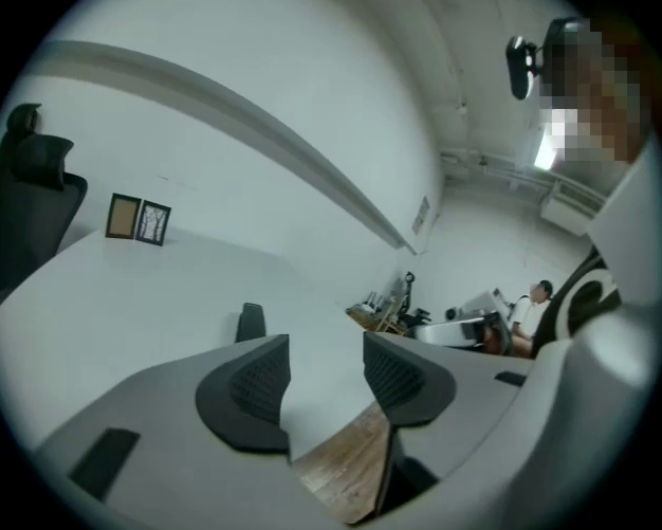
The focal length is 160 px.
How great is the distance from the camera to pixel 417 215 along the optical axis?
175.8 centimetres

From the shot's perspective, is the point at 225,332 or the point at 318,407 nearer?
the point at 318,407

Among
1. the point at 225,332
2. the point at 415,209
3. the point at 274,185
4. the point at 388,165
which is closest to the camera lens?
the point at 225,332

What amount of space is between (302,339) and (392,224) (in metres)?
1.430

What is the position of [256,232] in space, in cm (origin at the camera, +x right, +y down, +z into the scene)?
(-44.8, -19.7, 89.3)

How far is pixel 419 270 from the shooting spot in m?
2.243

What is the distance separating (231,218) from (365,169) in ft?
3.104

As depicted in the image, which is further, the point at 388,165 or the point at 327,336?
the point at 388,165

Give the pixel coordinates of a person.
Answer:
[535, 307]

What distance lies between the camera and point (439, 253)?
209.1cm

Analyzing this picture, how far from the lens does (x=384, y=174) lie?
1168 millimetres

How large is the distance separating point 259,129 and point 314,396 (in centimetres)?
108.4

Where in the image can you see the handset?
[250,323]

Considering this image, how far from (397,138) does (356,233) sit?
924 mm

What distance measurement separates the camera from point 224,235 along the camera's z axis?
30.56 inches

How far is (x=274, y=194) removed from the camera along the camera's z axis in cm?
86.0

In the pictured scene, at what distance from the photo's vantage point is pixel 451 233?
2.014 meters

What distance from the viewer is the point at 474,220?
5.931 feet

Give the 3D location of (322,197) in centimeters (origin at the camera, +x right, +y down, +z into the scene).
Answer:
(-6.3, -47.9, 106.9)
